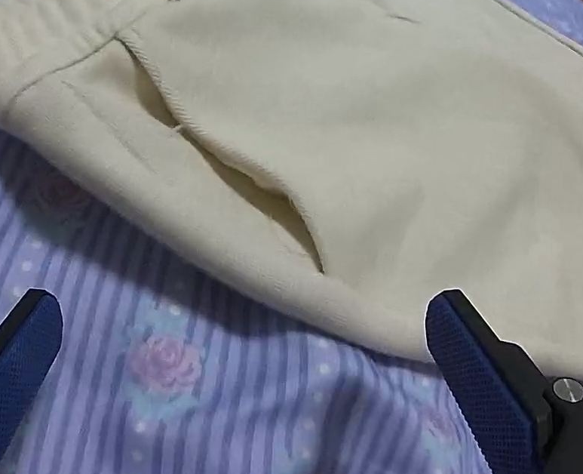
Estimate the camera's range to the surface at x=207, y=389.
It's roughly 11.7 centimetres from the lens.
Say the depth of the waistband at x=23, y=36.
The depth is 12.8 centimetres.
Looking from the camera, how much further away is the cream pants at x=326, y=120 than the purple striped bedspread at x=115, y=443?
Something like 7.3 centimetres.
